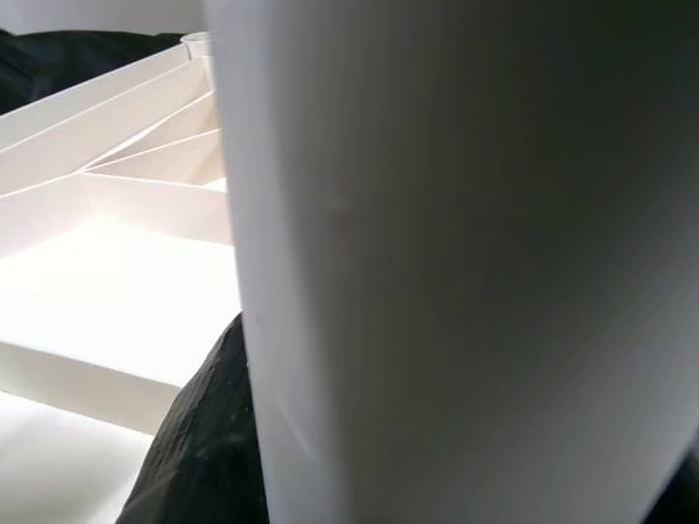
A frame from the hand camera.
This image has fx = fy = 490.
Depth reading at the spot at (649,387)? A rough figure will do.
6 cm

Tell me how far into the scene the spot at (540,390) sits, measured from the camera. A rough figure will do.
6 cm

I want to know how far the spot at (161,460) is from the camera. A rough figure will do.
6 cm

how far between the spot at (406,128) and the spot at (649,387)
A rough figure will do.
4 cm

I want to know how far the spot at (249,440) is from the spot at (325,423). A rough figure will do.
1 cm

Is the spot at (325,423) in excess of 9.2 cm from the lens?
no

Check whether the distance from the camera to the spot at (249,440) exceeds 12 cm.
no

What's the depth to the spot at (406,128)? A rough figure will do.
5 cm

